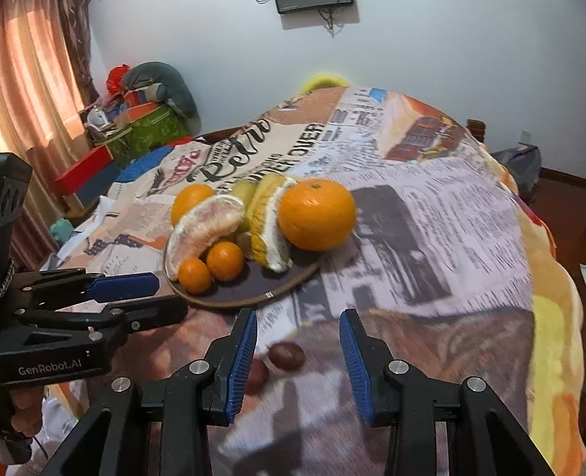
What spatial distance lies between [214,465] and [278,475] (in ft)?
0.14

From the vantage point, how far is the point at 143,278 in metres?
0.18

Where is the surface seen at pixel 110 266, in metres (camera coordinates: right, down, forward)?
(-0.238, 0.034, 0.287)

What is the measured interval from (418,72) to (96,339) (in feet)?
5.26

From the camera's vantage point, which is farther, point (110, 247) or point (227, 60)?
point (227, 60)

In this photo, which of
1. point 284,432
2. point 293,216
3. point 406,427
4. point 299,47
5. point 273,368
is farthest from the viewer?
point 299,47

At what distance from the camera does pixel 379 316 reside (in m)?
0.19

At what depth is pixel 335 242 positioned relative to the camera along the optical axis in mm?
217

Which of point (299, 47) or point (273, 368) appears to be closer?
point (273, 368)

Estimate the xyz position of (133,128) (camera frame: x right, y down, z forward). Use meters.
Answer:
(-0.956, -0.672, 1.293)

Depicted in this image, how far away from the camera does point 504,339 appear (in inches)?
6.28

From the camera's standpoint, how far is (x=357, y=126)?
52.7 cm

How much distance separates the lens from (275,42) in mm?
1211

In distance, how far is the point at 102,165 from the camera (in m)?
0.95

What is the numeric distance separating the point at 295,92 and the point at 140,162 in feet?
3.12

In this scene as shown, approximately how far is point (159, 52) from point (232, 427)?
2.05m

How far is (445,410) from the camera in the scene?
5.7 cm
